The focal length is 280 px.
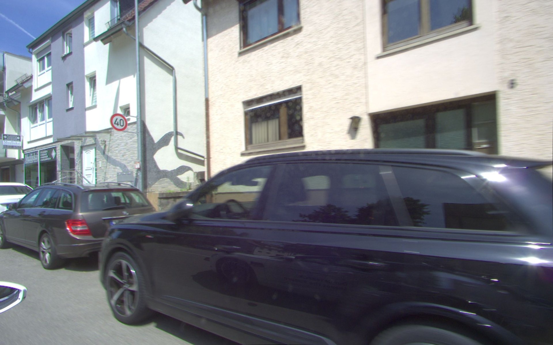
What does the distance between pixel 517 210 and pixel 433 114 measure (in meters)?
4.30

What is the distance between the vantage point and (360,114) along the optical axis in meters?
5.82

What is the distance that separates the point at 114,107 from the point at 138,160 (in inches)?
115

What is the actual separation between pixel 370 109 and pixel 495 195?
177 inches

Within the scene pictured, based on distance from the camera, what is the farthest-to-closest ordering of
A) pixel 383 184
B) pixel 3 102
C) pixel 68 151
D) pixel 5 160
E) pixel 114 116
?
pixel 5 160
pixel 3 102
pixel 68 151
pixel 114 116
pixel 383 184

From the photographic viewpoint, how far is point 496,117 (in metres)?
4.68

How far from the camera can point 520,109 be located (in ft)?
14.2

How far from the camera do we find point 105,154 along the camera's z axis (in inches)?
471

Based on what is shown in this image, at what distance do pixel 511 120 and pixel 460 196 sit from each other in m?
3.98

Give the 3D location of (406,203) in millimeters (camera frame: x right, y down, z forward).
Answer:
(768, 149, 1672)

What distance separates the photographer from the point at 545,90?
4.14 meters

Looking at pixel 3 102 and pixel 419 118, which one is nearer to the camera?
pixel 419 118

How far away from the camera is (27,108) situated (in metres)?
16.5

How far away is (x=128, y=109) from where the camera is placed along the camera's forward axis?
455 inches

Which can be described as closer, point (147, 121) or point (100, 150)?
point (147, 121)

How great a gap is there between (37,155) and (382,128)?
18.4m

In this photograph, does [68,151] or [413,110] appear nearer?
[413,110]

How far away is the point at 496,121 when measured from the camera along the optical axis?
4.62 m

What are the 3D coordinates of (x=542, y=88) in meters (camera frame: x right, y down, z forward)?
(3.93, -1.27, 4.18)

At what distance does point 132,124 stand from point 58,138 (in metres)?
6.59

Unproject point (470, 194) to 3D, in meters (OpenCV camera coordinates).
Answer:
(1.05, 0.09, 1.53)

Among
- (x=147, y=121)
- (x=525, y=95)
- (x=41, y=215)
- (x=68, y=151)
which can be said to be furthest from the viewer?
(x=68, y=151)

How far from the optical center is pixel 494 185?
1502 mm
